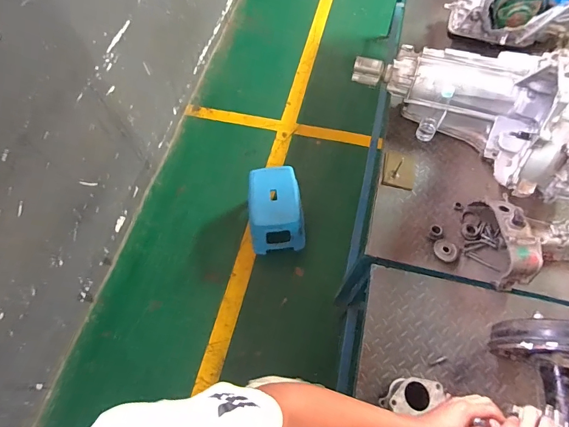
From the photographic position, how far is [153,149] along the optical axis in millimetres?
1982

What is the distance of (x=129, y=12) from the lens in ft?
5.018

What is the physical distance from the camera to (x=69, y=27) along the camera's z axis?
47.52 inches

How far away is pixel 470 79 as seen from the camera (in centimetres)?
117.6

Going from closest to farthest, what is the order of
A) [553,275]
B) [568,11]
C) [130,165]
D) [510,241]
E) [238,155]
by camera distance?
[510,241] → [553,275] → [568,11] → [130,165] → [238,155]

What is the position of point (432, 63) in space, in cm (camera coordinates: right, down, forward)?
(49.5, -50.2, 117.6)

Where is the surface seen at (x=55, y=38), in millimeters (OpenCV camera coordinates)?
(-788, -603, 1170)

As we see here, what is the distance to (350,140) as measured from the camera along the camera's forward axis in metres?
2.053

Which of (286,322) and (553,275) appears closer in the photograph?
(553,275)

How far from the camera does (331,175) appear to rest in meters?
2.033

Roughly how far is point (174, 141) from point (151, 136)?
0.236 metres

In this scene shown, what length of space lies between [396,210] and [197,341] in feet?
4.261

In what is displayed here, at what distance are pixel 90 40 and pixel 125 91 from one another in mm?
311

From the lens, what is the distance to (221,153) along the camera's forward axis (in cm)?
208.8

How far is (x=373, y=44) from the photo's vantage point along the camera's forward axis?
2.387m

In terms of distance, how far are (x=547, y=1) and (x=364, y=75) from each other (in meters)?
0.741

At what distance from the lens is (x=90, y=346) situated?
160.9cm

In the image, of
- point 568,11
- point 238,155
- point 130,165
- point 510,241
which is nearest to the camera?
point 510,241

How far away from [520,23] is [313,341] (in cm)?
157.9

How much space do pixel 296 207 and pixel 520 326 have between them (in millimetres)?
1011

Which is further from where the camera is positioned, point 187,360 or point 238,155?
point 238,155

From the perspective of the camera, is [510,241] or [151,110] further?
[151,110]

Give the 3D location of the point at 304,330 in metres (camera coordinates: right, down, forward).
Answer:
(0.095, 0.573, 1.694)
